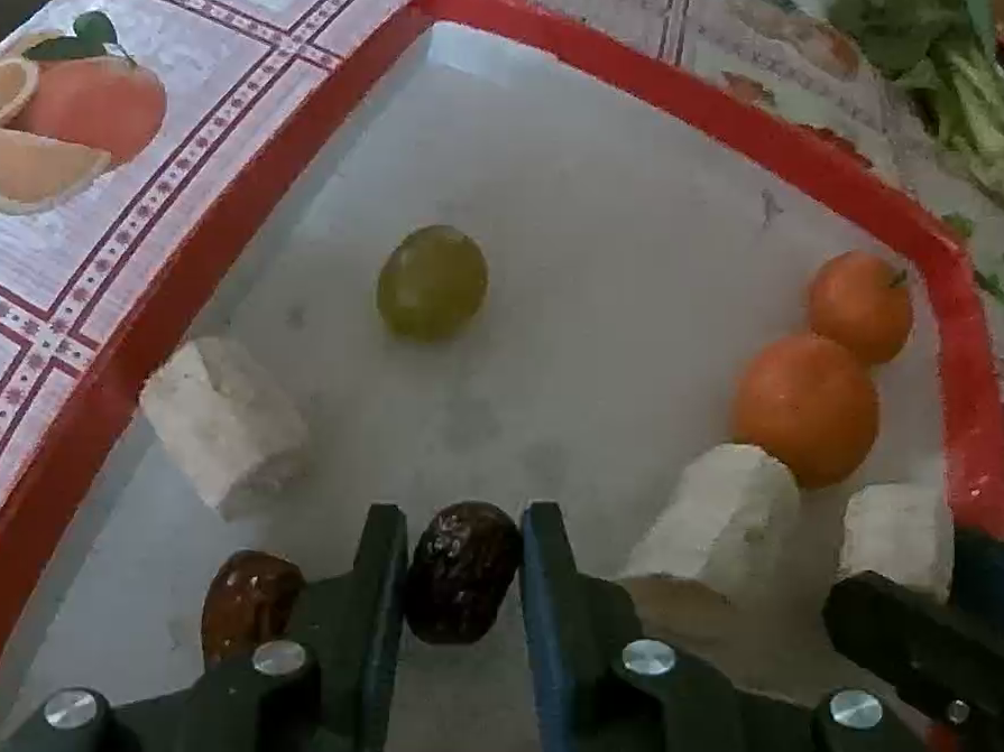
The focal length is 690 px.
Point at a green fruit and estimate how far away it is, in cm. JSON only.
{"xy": [435, 279], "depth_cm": 14.6}
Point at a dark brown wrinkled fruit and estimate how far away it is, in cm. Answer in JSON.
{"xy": [467, 557], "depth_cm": 11.0}
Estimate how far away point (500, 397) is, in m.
0.154
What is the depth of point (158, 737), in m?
0.068
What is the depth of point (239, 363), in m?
0.124
